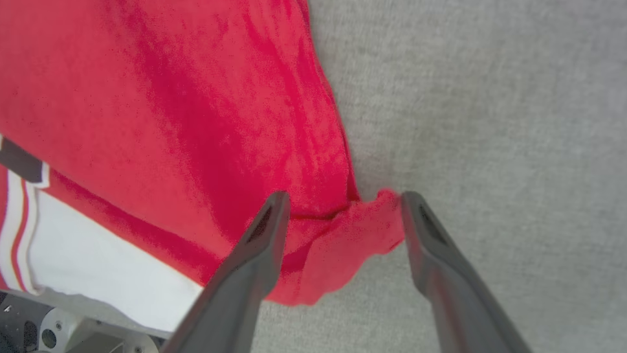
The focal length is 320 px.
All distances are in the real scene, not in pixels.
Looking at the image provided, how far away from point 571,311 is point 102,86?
0.226 m

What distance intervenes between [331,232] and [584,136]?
11.3 centimetres

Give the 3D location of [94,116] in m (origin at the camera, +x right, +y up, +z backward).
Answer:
(-0.090, 0.025, -0.136)

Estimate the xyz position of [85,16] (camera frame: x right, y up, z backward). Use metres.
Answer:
(-0.091, 0.064, -0.131)

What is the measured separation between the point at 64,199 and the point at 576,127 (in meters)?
0.227

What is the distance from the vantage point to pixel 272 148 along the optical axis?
0.137 meters

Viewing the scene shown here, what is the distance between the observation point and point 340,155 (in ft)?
0.435

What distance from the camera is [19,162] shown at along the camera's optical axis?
145 millimetres

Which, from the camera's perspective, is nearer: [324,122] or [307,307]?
[324,122]

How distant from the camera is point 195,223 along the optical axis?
14.5cm

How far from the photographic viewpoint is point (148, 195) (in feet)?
0.468

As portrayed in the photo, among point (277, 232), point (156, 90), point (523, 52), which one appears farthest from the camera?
point (156, 90)

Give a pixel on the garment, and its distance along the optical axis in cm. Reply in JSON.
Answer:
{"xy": [154, 81], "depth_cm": 13.9}

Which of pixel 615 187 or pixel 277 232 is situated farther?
pixel 615 187

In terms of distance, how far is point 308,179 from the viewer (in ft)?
0.445

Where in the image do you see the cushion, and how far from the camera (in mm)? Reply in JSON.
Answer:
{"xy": [543, 114], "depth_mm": 121}

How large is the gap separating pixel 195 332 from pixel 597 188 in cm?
15.7

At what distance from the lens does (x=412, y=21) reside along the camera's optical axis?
0.404 feet

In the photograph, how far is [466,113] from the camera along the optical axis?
12.5 cm
